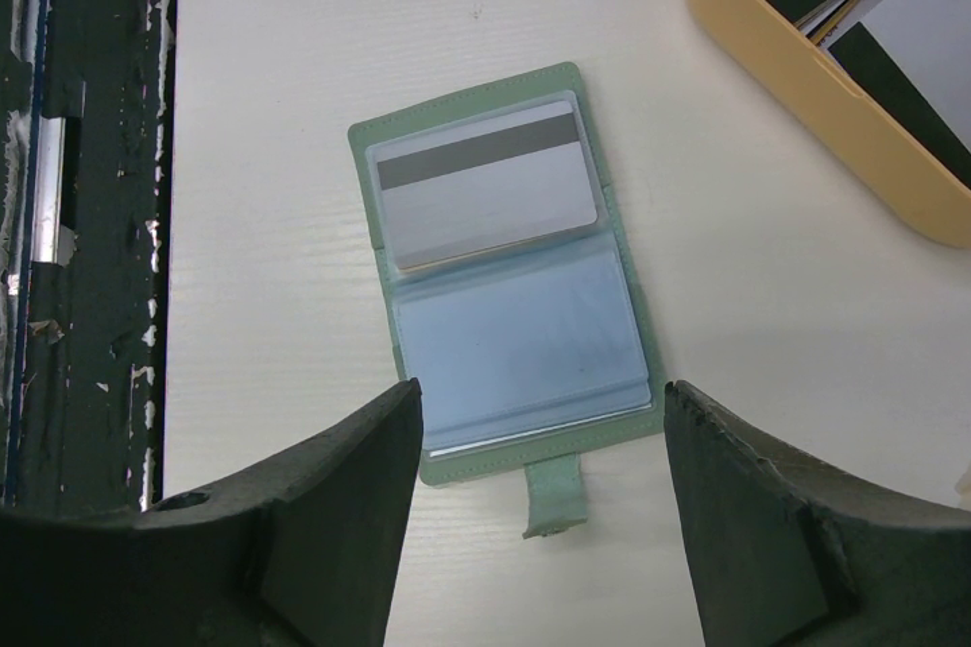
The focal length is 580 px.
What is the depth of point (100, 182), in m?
0.264
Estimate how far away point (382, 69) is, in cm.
26.2
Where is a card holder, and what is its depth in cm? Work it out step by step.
Location: (523, 343)
Edge pixels: (453, 94), (552, 459)
Size in the image = sqrt((552 - 453)**2 + (459 - 94)**2) = 378 px
Real size ~ 16.1 cm
Distance = focal length * real size / size in the image = 580 * 16.1 / 378 = 24.7 cm
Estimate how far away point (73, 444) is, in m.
0.247
